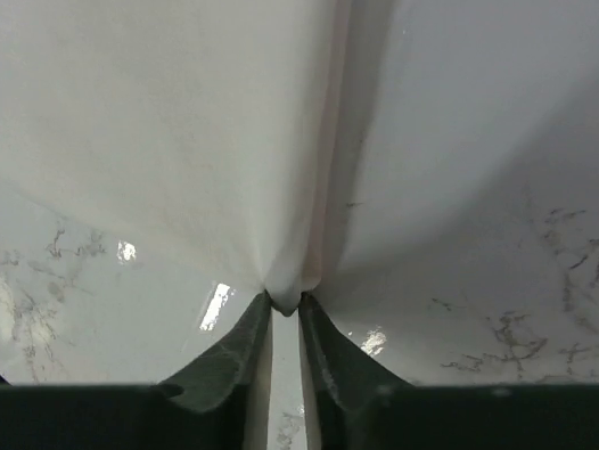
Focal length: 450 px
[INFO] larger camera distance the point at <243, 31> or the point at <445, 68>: the point at <243, 31>
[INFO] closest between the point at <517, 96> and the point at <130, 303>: the point at <517, 96>
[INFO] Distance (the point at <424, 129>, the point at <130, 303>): 0.158 meters
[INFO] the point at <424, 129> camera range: 0.109 meters
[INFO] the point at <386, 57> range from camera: 0.107 meters
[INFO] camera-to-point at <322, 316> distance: 0.123 meters
